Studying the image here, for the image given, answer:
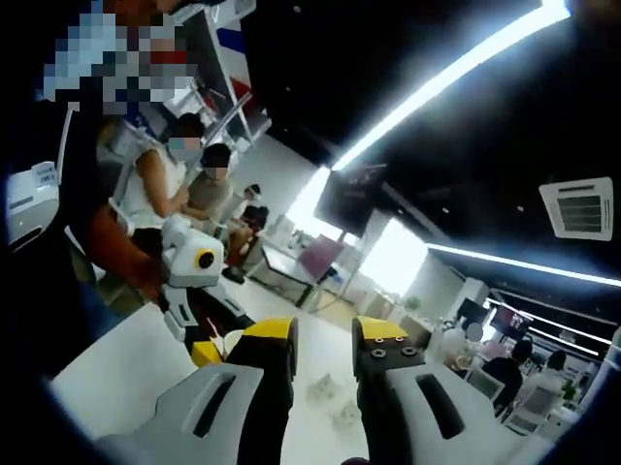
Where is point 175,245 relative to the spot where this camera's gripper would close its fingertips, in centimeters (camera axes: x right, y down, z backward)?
(-17.8, -3.2, -6.1)

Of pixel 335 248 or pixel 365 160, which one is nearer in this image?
pixel 335 248

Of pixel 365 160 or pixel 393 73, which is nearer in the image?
pixel 393 73

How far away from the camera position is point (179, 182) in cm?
107.5

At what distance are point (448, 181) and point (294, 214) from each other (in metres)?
3.43

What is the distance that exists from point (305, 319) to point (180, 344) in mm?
583

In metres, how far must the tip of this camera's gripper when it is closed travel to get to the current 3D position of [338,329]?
0.86

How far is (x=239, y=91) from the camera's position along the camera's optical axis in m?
2.47

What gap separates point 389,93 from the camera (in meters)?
1.88

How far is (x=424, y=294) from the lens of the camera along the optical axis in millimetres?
5487

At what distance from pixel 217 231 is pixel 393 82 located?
2320mm

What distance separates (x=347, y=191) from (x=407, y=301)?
3.98 metres

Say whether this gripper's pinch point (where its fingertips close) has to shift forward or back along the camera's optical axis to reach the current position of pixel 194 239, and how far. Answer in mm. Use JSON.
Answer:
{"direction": "forward", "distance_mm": 66}

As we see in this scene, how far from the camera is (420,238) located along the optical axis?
560.4cm

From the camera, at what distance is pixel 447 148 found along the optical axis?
6.921ft

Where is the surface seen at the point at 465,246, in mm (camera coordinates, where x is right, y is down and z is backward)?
(3509, 533, -4190)

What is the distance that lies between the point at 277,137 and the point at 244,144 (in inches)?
66.11

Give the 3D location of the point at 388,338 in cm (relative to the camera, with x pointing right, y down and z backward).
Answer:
(2.9, 5.1, -7.9)

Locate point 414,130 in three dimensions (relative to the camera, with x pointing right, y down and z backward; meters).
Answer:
(1.173, -1.214, -2.248)

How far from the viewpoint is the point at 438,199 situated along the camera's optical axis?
3370mm

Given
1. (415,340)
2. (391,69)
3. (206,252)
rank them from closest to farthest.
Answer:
(206,252), (391,69), (415,340)

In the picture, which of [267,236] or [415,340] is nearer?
[267,236]

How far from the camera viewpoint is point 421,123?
2047 millimetres

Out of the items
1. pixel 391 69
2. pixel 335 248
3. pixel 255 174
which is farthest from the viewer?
pixel 255 174

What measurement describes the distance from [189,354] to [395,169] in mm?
3818

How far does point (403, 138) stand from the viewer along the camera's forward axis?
99.95 inches

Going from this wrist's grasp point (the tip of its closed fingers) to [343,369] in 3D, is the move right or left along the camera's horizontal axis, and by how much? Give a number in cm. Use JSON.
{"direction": "right", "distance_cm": 5.2}
